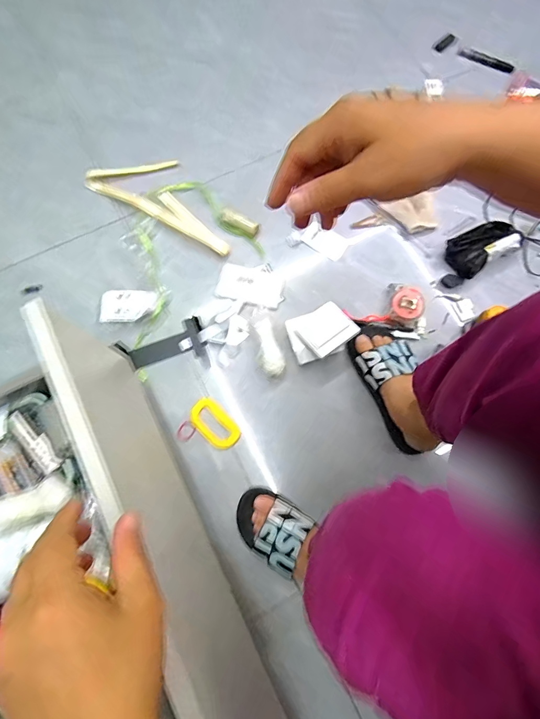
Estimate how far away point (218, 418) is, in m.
0.683
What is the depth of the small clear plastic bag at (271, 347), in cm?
70.4
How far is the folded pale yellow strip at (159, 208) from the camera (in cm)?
81.0
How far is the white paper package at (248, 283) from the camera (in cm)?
75.4
